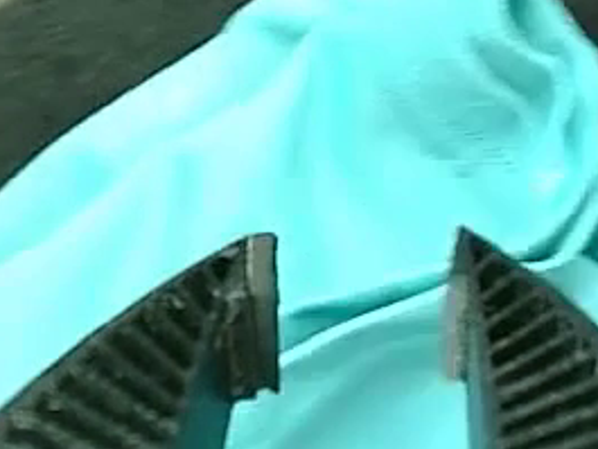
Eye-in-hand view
Prompt: How far is the teal shirt located at <407, 120> from me, looking through this camera in cm? No need to be exact. Reply in plain English.
Response: The camera is separated from the teal shirt located at <407, 120> by 21 centimetres.

Prompt: Are the camera and the spot at pixel <355, 199> less than 11 centimetres apart?
Response: No

Prompt: Along the viewing direction, how far away is the spot at pixel <335, 199> in cm? No need to be exact. Reply in plain English.
Response: From the viewpoint of this photo, the spot at pixel <335, 199> is 20 centimetres away.

Prompt: Guess how far the spot at pixel <59, 319> is from the lens. Answer in cm. No need to be exact. Reply in plain English.
Response: The range from the camera to the spot at pixel <59, 319> is 21 centimetres.

Prompt: Need depth of the spot at pixel <195, 107> from the camera. Answer in cm. No need to be exact. Reply in plain English.
Response: From the lens, the spot at pixel <195, 107> is about 21 centimetres away.

Prompt: Find the distance between the spot at pixel <420, 122> and the camera. Answer in cm. No need to be exact. Reply in plain English.
Response: The image puts the spot at pixel <420, 122> at a depth of 21 centimetres.

Prompt: Guess how far the spot at pixel <323, 373> is from the lens. Answer in cm. No need to be exact. Reply in plain English.
Response: By my estimate, the spot at pixel <323, 373> is 20 centimetres from the camera.

Prompt: Compute the depth of the spot at pixel <208, 7> in camera coordinates. Answer in cm. No need to be exact. Reply in plain English.
Response: In this image, the depth of the spot at pixel <208, 7> is roughly 21 centimetres.

